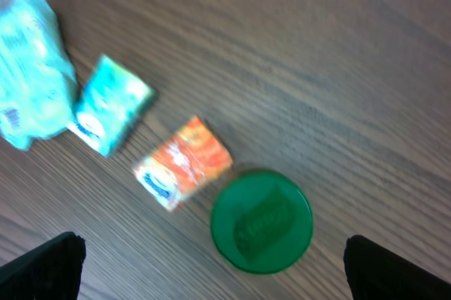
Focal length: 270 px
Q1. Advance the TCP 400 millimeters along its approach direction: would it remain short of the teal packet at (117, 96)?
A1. No.

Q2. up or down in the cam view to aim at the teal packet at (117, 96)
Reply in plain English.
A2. Per the wrist feed, pointing the jaws at the teal packet at (117, 96) needs a move up.

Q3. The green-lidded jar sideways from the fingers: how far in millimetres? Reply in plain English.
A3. Laterally, the green-lidded jar lies away from the gripper tips by 26 millimeters to the right.

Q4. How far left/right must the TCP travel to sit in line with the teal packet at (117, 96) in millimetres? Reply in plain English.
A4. I need to move sideways to line up with the teal packet at (117, 96), and the move is 88 millimeters to the left.

